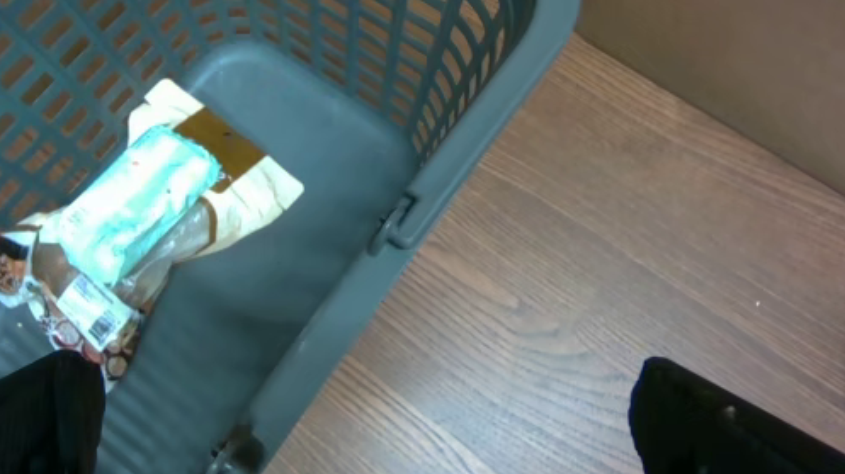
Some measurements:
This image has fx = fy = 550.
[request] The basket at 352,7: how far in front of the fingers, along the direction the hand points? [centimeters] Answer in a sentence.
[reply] The axial distance from the jaws to the basket at 352,7 is 32 cm.
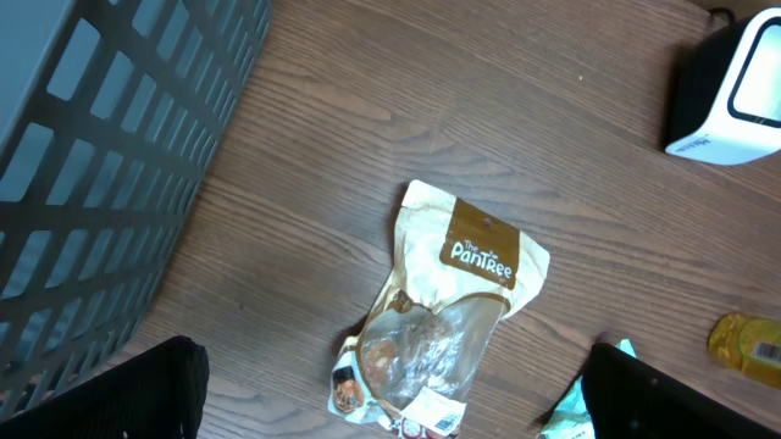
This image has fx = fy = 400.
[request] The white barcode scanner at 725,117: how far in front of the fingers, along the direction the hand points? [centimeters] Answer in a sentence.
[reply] The axial distance from the jaws to the white barcode scanner at 725,117 is 29 cm.
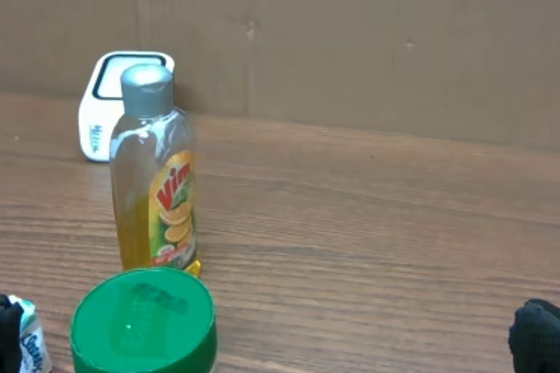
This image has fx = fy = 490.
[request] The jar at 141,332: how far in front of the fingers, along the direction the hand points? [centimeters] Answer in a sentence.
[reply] The axial distance from the jaws to the jar at 141,332 is 9 cm.
